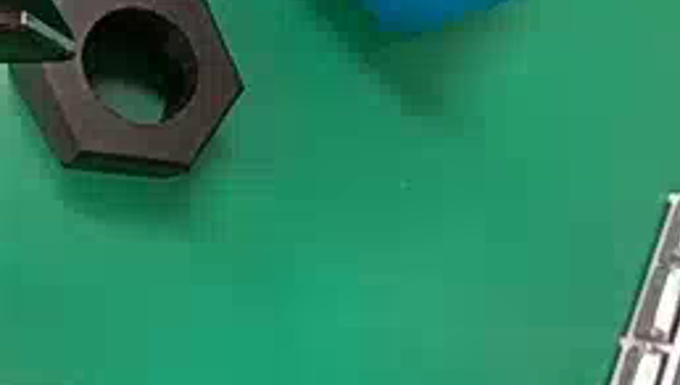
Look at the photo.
Compare pixel (159, 249) with pixel (562, 38): which one is closer to the camera? -> Pixel (159, 249)
camera to pixel (346, 212) longer than camera to pixel (631, 188)? -> No
Which sits in front relative to the camera, pixel (259, 220) or pixel (90, 170)? -> Pixel (90, 170)
Find the distance between pixel (17, 294) and the camera. Answer in cm. -> 26.0 cm
Not the pixel distance, the real one: how far is pixel (159, 249) from pixel (90, 170) in cm? -> 5.4 cm
What's the straight distance from pixel (259, 220) over to pixel (562, 38) in cm? -> 32.2 cm
Next, the distance between pixel (17, 294) and pixel (346, 212). Answer in cm. -> 19.1 cm
